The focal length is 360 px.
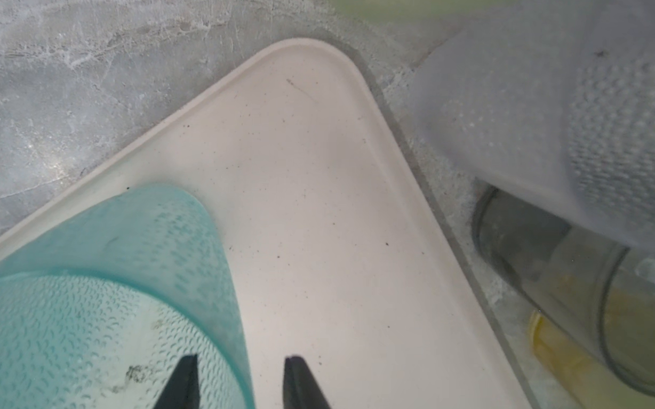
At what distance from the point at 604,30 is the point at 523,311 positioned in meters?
0.184

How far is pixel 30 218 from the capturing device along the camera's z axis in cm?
14.9

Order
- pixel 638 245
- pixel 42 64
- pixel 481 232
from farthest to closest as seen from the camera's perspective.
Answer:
pixel 481 232, pixel 42 64, pixel 638 245

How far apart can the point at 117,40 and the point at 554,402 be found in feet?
1.052

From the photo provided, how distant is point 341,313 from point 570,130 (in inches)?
5.63

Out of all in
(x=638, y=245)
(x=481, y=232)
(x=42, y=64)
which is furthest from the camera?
(x=481, y=232)

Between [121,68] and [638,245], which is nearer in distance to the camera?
[638,245]

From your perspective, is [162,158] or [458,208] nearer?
[162,158]

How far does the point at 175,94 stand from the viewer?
0.160 metres

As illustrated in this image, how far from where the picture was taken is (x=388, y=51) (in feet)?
0.605

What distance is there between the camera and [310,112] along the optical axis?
0.585 feet

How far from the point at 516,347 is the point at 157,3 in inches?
10.65

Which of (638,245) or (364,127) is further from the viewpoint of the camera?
(364,127)

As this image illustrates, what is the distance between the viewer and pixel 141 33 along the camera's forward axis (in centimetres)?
14.9

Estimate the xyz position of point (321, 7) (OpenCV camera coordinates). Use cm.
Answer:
(-0.4, -8.9, 16.9)

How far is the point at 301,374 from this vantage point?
8.8 cm

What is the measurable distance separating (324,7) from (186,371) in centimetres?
15.6

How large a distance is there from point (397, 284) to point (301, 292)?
54 mm

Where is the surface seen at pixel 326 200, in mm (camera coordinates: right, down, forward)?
(-3, -2, 193)

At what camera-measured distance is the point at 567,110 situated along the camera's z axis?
10.2 centimetres

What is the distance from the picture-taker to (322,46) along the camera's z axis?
162mm

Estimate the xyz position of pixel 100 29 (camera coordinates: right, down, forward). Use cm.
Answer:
(-10.5, -7.6, 14.3)

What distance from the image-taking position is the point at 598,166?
0.355 feet
